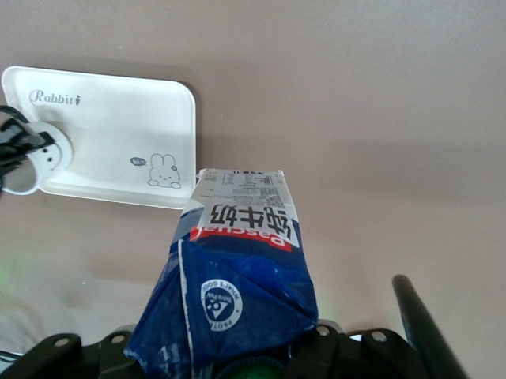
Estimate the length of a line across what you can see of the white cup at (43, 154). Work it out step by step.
Real size ~ 11.0 cm
Edge pixels: (25, 194), (56, 127)
Size in pixels = sqrt((56 - 25)**2 + (194 - 127)**2) = 74 px
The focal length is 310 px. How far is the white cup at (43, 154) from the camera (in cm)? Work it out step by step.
Depth = focal length * real size / size in pixels = 310 * 11.0 / 74 = 46.1 cm
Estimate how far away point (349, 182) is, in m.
0.500
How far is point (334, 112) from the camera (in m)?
0.451
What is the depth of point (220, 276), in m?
0.102
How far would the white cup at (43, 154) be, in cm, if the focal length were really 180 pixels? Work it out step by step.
Depth = focal length * real size / size in pixels = 180 * 11.0 / 74 = 26.8 cm
